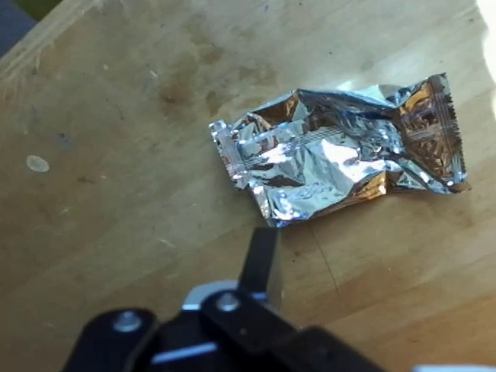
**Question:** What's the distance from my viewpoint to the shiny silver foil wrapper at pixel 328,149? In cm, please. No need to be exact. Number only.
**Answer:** 38

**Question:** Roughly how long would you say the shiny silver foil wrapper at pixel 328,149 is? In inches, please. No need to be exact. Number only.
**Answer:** 6

